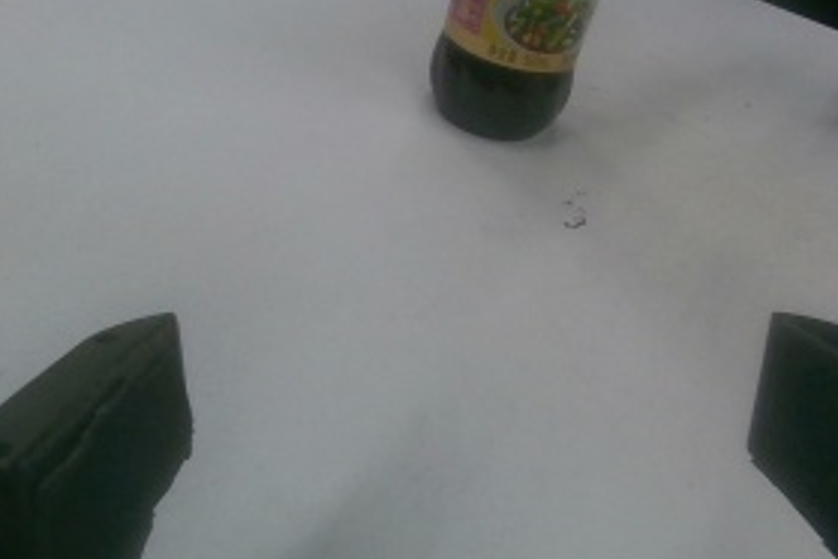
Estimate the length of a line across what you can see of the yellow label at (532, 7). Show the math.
Actual span ≈ 5.7 cm
Opposite edges: (452, 7), (593, 7)
Apparent span = 593 − 452 = 141 px
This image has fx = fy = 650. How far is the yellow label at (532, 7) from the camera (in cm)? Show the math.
Distance from the camera = focal length × actual span / apparent span = 650 × 5.7 / 141 = 26.3 cm
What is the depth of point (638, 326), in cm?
22.8
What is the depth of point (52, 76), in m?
0.27
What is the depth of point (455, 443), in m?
0.18
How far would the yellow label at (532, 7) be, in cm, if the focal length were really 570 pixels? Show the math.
Distance from the camera = focal length × actual span / apparent span = 570 × 5.7 / 141 = 23.0 cm
